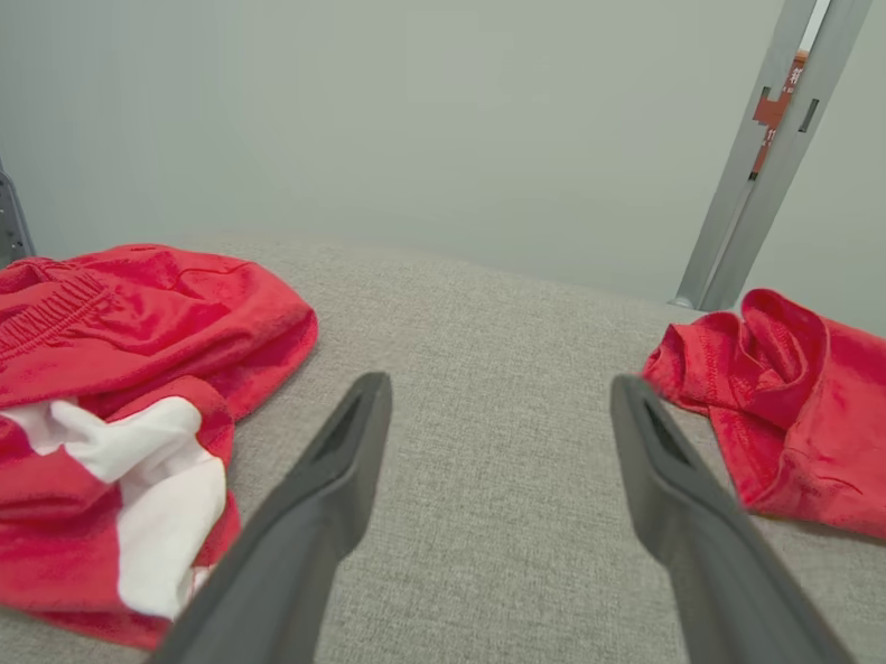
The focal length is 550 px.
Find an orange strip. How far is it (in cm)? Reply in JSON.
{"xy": [776, 108], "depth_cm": 58.5}
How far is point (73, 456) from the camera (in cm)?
17.0
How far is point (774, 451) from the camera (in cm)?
25.1
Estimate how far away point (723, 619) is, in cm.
6.2
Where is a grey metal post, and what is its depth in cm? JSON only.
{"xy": [730, 217], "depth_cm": 65.6}
